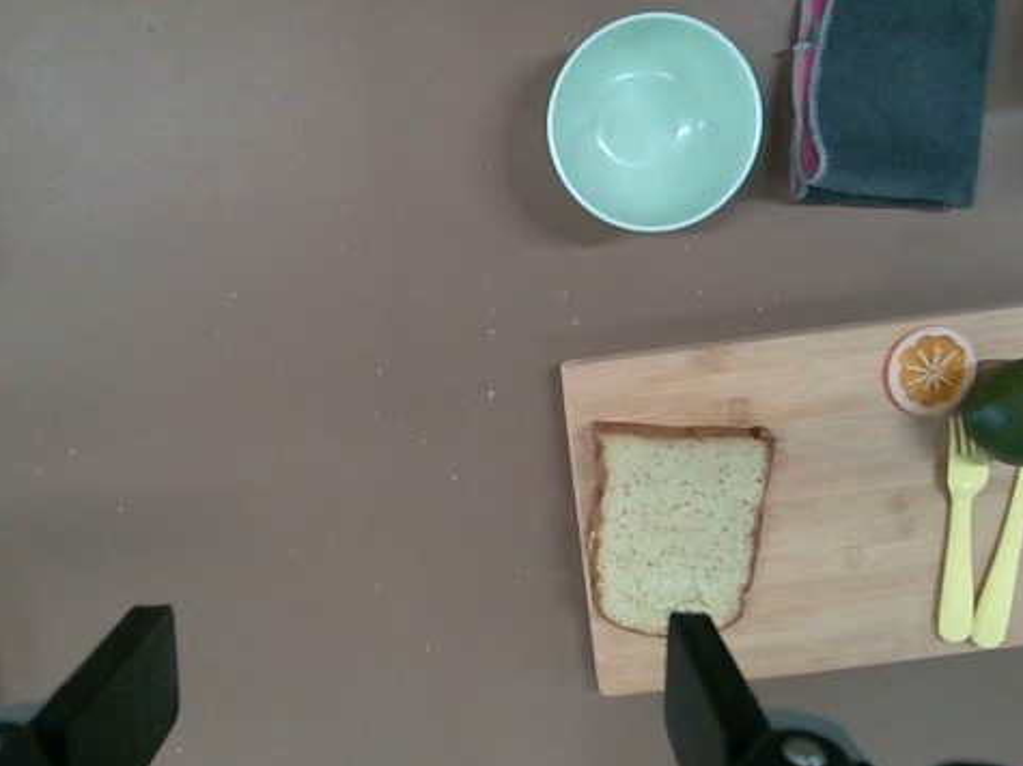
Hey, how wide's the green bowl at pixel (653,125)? 119mm.
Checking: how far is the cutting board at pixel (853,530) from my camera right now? 552mm.
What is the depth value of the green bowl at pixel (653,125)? 504mm.
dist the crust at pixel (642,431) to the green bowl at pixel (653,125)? 190mm.
